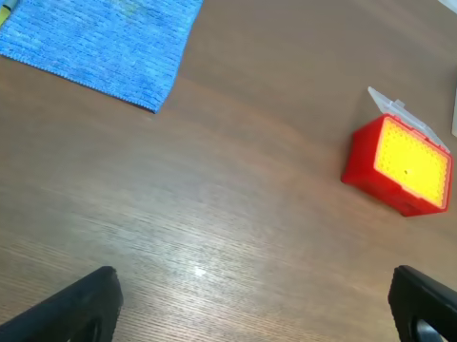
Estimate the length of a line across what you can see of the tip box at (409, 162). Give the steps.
True size: about 13.9 cm
Opposite edges: (353, 134), (451, 183)
Apparent size = sqrt((451 - 353)^2 + (183 - 134)^2) = 110 px
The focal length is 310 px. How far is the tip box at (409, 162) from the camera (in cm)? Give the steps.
Distance from the camera = focal length * true size / apparent size = 310 * 13.9 / 110 = 39.2 cm
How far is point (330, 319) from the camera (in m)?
0.350
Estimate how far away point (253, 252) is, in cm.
33.5
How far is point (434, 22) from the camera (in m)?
0.595
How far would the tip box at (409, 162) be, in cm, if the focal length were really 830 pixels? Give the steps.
Distance from the camera = focal length * true size / apparent size = 830 * 13.9 / 110 = 104.9 cm
